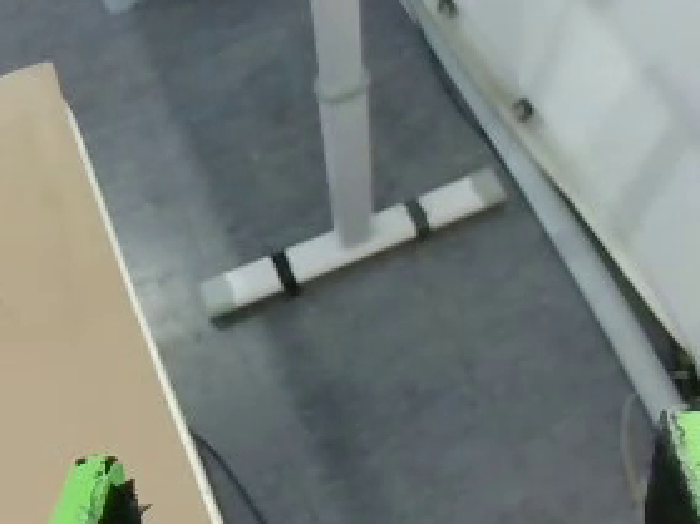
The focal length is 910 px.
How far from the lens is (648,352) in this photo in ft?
3.957

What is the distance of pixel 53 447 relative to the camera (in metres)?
0.412

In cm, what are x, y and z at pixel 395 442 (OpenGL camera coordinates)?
(6.5, -24.6, -123.7)

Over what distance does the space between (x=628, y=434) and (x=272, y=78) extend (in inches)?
32.23

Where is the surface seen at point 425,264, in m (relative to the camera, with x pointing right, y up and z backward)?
(0.113, -0.004, -1.362)

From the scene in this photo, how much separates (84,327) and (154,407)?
58 mm

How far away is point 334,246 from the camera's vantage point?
1345mm

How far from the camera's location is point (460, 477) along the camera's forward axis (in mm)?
1211

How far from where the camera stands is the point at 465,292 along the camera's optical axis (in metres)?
1.338

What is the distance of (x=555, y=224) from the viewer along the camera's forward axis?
133.4 cm

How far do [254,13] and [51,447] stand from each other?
1.318 meters

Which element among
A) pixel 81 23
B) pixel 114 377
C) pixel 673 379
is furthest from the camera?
pixel 81 23

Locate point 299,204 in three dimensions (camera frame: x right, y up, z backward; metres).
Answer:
(-0.076, 0.089, -1.412)

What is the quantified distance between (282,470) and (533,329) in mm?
411

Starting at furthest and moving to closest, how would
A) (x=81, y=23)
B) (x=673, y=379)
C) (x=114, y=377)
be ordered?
(x=81, y=23)
(x=673, y=379)
(x=114, y=377)

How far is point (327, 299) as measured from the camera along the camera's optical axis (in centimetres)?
133.9

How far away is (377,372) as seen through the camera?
1282 mm

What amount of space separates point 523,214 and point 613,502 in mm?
459

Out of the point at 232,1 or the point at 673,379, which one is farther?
the point at 232,1

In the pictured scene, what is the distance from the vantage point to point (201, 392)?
1.278 m

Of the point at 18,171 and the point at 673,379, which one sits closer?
the point at 18,171

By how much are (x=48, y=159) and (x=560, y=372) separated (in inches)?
37.19
